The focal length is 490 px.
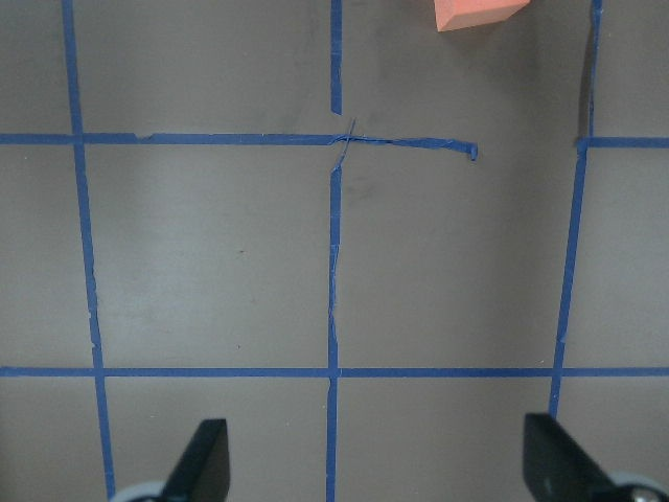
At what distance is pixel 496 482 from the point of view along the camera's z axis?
1.768 feet

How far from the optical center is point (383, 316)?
1.637ft

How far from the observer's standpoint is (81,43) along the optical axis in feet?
1.452

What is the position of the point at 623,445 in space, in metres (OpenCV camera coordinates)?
(0.315, 0.213, 0.531)

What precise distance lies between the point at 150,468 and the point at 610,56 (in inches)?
24.68

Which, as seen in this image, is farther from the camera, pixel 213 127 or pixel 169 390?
pixel 169 390

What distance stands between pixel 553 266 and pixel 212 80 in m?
0.378

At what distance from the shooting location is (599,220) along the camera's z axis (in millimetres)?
482

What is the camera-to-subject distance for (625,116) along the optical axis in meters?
0.462

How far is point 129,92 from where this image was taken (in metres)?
0.452

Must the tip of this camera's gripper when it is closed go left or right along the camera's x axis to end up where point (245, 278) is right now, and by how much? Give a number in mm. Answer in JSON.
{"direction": "left", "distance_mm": 104}

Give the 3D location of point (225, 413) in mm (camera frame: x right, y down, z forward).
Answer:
(-119, 173, 519)

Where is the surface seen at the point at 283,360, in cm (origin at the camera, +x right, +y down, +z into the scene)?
(-5.5, 11.4, 50.8)

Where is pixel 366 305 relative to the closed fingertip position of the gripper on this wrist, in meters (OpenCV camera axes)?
(0.019, -0.002, 0.337)

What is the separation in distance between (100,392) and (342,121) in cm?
37.6

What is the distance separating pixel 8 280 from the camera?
0.489m

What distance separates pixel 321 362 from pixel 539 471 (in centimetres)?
38.5

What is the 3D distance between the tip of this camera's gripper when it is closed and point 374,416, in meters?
0.381

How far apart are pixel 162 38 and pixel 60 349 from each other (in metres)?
0.330

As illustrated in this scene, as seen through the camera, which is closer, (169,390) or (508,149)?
(508,149)

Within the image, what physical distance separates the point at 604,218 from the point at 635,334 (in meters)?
0.130

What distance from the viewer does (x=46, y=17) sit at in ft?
1.434

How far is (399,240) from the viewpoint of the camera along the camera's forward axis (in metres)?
0.483

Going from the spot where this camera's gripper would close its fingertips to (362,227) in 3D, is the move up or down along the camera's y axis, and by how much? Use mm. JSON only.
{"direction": "up", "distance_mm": 81}
